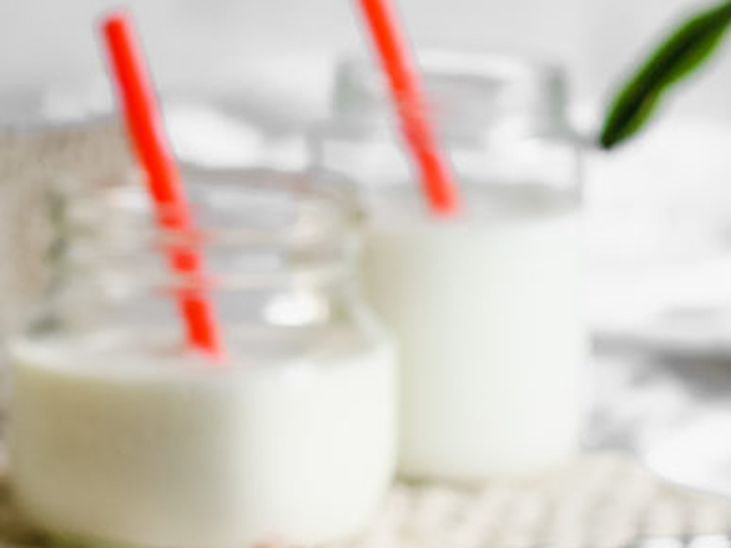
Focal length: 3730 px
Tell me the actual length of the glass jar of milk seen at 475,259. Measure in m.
0.122 m
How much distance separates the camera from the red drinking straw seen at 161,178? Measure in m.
0.960 m
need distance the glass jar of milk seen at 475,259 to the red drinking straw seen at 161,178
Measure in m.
0.122 m
